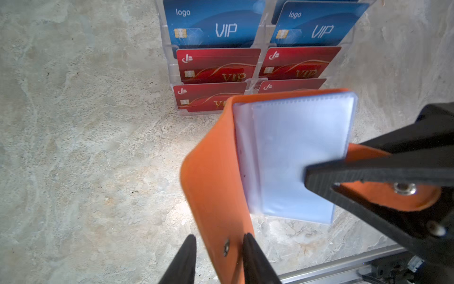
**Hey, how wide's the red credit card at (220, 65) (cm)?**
3.7 centimetres

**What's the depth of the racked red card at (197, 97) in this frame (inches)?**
7.7 inches

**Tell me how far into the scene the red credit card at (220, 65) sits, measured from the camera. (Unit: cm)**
17.2 centimetres

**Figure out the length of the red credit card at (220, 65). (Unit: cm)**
8.5 centimetres

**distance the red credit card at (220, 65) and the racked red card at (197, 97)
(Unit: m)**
0.044 metres

